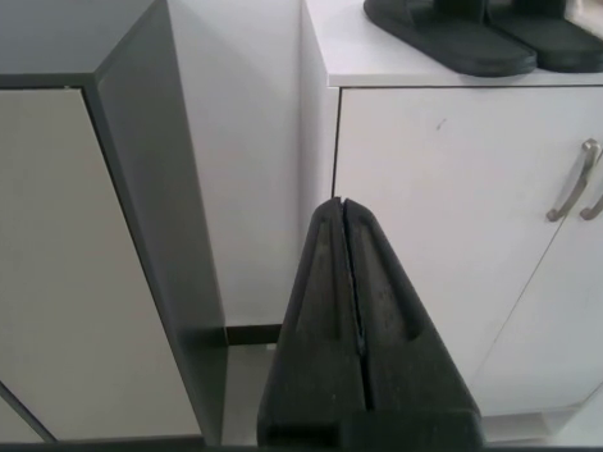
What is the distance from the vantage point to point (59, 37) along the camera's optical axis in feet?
1.128

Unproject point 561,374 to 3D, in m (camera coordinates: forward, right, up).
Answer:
(0.667, 0.426, -0.243)

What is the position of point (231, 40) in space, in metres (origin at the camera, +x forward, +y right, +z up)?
(0.509, -0.085, 0.225)

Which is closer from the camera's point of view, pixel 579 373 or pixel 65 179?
pixel 65 179

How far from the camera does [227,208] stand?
0.697m

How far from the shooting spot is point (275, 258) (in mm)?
794

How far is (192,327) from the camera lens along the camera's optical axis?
0.592 m

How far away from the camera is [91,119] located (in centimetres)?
31.2

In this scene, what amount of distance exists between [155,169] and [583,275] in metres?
0.501

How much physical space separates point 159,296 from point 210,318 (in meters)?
0.296

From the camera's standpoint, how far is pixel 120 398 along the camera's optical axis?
0.597 meters

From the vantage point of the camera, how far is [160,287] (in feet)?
1.448

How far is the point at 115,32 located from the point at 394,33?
0.772ft

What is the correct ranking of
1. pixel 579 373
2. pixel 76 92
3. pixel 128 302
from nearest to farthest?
pixel 76 92 → pixel 128 302 → pixel 579 373

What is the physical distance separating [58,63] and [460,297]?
46.3 cm

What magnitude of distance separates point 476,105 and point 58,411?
67.2 centimetres

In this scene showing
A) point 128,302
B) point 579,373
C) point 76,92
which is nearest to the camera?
point 76,92

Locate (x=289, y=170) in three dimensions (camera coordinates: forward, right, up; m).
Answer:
(0.647, -0.017, 0.084)

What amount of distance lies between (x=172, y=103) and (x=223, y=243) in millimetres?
321

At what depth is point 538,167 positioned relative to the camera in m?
0.371

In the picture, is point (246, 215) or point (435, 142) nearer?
point (435, 142)

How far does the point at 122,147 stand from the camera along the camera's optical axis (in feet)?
1.122

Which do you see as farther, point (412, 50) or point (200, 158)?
point (200, 158)
